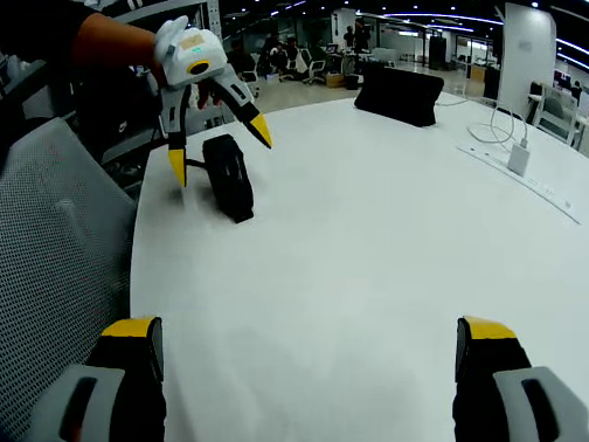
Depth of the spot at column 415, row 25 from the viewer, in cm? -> 427.8 cm
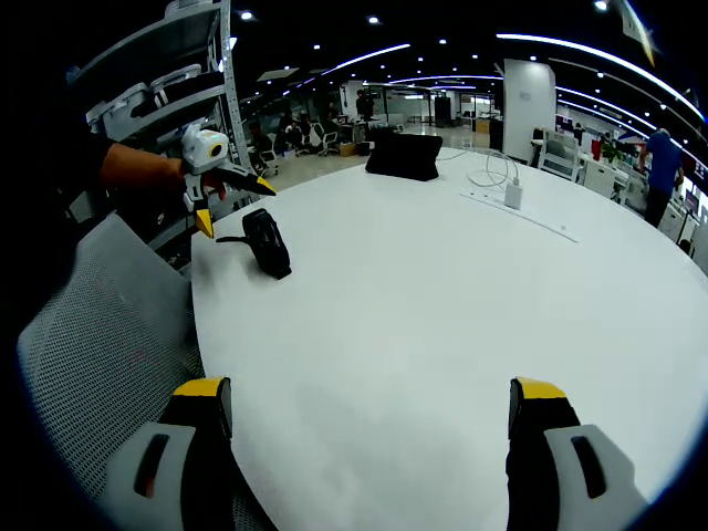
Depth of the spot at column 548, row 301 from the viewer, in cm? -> 22.9 cm
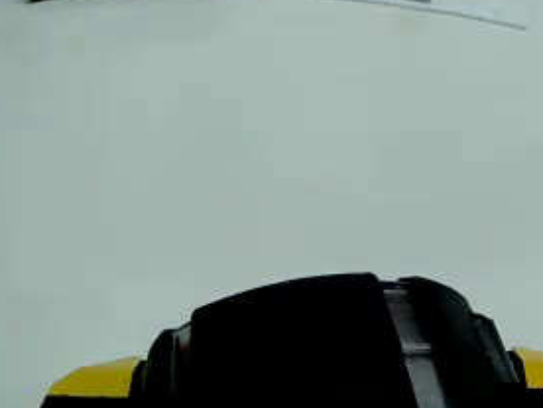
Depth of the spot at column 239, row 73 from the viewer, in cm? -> 28.4 cm
